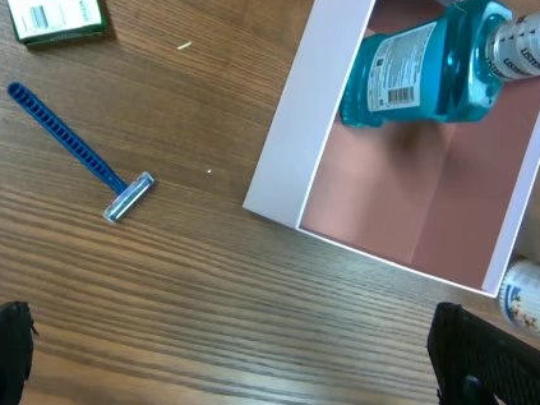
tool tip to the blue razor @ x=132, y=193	21.8 cm
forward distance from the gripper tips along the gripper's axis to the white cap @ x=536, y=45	14.5 cm
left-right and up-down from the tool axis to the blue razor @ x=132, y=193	7.3 cm left and 7.1 cm down
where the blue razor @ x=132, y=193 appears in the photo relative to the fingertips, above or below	above
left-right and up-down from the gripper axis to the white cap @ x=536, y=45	15.4 cm right and 4.0 cm up
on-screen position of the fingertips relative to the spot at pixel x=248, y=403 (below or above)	above
